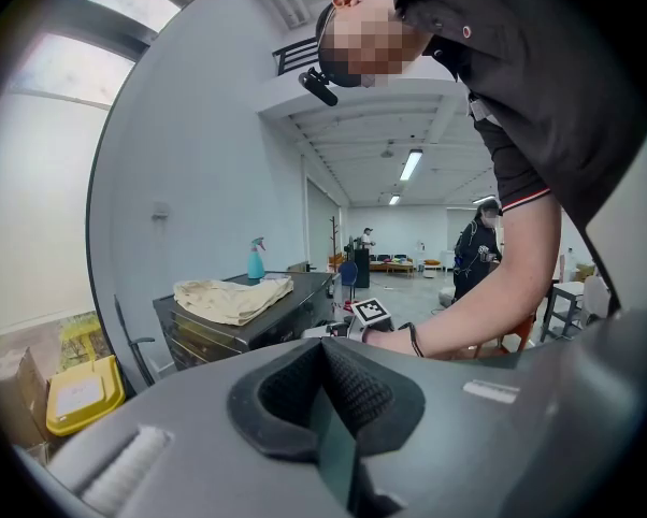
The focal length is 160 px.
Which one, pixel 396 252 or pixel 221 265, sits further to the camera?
pixel 396 252

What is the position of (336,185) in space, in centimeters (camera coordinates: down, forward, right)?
(-199.1, 412.3, 36.5)

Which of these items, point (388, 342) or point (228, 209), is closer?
point (388, 342)

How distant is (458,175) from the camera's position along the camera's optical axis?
3.038 metres

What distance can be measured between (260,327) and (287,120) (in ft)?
7.494

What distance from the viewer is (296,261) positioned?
7.206 feet

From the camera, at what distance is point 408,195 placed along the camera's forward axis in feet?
15.567

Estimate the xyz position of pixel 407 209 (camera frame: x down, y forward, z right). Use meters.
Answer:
(-1.620, 4.777, 2.736)

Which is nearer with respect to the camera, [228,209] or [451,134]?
[228,209]

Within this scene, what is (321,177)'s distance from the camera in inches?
130.46

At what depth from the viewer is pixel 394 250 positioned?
508.3 centimetres

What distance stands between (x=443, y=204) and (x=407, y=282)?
9.503 ft

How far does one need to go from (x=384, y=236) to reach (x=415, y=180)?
1986 mm

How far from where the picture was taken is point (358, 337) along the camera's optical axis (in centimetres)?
28.0

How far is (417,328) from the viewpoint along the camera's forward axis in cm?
25.4

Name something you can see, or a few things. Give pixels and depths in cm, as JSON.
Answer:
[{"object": "spray bottle", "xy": [257, 257], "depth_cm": 75.3}]

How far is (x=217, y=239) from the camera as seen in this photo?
1.006 m

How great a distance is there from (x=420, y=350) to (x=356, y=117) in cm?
248.1
